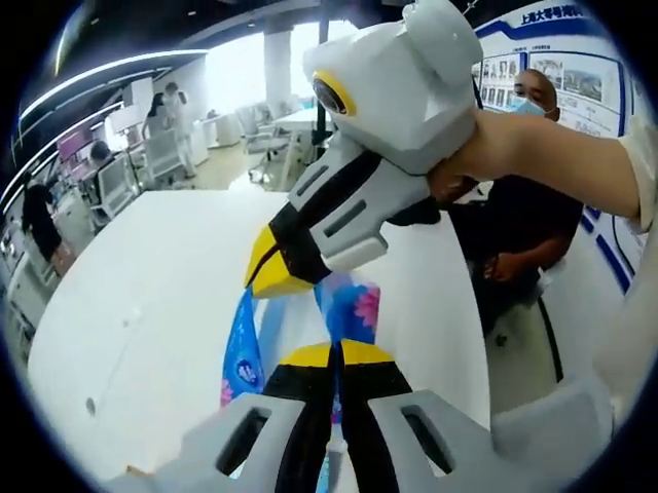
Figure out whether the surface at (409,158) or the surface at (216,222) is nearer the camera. surface at (409,158)
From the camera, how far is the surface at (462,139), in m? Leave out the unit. 0.083
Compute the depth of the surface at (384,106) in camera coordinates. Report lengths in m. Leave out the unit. 0.070
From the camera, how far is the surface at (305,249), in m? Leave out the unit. 0.119
